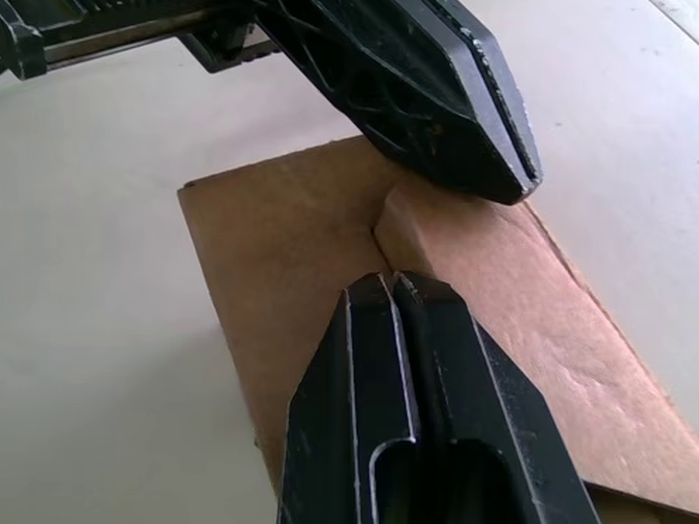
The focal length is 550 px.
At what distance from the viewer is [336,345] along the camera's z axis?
7.8 cm

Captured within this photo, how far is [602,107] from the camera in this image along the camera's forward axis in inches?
8.02

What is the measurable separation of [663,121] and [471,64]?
0.140m

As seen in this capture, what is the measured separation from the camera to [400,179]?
114 mm

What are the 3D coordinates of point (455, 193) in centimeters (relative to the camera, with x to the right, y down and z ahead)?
(2.1, -1.3, 11.0)

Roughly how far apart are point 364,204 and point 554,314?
0.044m

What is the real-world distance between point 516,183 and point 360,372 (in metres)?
0.051

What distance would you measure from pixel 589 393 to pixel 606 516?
0.060 feet

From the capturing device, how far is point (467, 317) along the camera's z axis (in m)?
0.084

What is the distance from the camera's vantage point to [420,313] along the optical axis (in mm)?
85

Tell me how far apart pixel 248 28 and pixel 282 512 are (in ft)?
0.329

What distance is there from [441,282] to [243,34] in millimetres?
71

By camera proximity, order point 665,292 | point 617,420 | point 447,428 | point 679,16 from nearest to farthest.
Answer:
point 447,428
point 617,420
point 665,292
point 679,16

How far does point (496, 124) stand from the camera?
99 mm

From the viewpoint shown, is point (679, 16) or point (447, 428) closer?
point (447, 428)

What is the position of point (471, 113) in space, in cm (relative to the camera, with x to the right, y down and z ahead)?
(2.1, -2.6, 9.6)

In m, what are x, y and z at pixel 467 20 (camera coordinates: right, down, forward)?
(0.022, -0.045, 0.103)

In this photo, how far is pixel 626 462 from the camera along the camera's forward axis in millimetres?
83

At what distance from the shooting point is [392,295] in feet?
0.332

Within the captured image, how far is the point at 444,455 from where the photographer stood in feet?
0.199

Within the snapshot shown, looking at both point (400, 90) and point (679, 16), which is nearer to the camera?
point (400, 90)

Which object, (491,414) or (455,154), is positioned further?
(455,154)

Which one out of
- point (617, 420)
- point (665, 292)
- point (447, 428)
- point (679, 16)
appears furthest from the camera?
point (679, 16)
